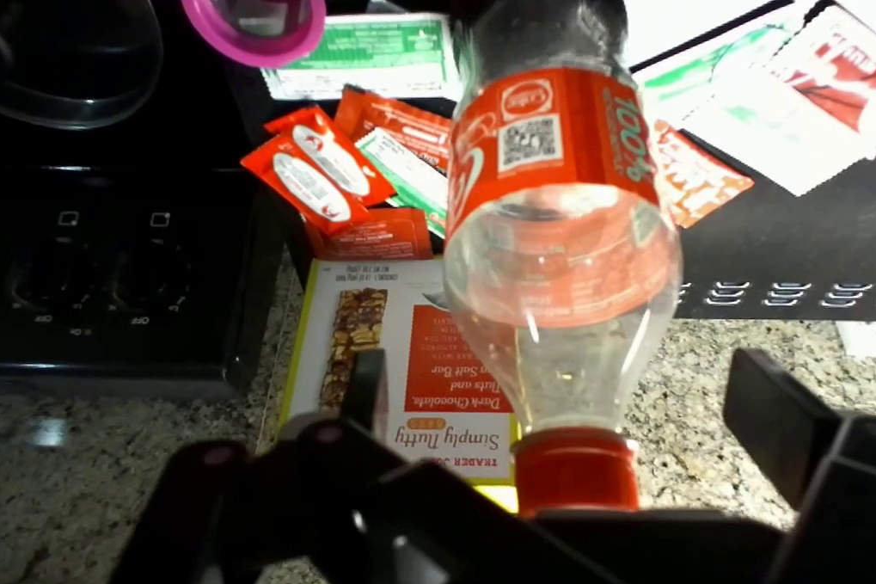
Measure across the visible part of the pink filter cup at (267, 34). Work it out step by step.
Real size ~ 4.7 cm
Edge pixels: (199, 34), (321, 34)
Size in pixels = 321 - 199 = 122 px
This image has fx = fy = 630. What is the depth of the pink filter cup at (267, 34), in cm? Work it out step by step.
Depth = focal length * real size / size in pixels = 630 * 4.7 / 122 = 24.3 cm
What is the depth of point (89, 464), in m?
0.50
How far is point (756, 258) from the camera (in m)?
0.41
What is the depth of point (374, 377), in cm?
13.9
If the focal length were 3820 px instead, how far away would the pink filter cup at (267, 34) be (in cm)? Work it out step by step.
Depth = focal length * real size / size in pixels = 3820 * 4.7 / 122 = 147.2 cm
